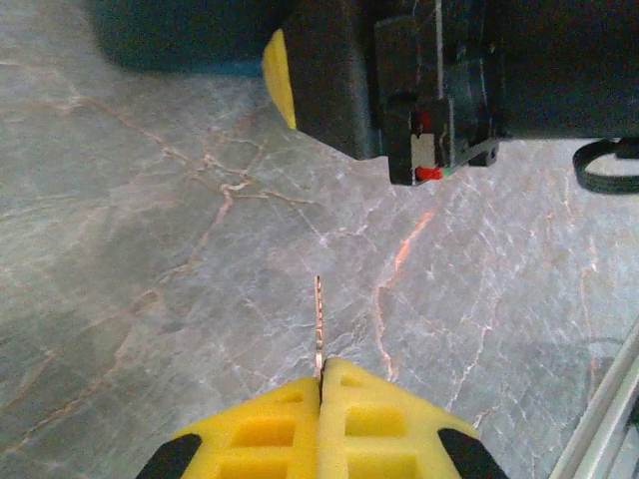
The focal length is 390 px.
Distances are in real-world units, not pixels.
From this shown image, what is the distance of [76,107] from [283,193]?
91 mm

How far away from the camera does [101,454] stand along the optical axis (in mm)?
127

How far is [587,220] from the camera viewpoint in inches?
15.10

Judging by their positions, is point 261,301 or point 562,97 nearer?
point 562,97

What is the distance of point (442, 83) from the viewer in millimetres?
91

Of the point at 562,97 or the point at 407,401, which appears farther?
the point at 562,97

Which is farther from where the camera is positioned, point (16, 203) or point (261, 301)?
point (261, 301)

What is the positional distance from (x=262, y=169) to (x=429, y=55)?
4.35 inches

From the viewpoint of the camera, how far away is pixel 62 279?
0.434 feet

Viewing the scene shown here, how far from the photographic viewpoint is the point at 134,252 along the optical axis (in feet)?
0.482

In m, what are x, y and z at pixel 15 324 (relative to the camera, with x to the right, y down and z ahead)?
(-0.094, 0.027, 0.123)

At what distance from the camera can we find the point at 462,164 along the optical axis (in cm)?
11.5

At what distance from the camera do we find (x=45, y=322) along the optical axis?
127mm

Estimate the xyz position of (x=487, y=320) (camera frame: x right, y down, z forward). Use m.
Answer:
(0.114, 0.053, 0.257)

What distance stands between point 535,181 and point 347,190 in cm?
21.7

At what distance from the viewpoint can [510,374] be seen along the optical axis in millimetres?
259

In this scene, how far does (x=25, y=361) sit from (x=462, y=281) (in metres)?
0.228
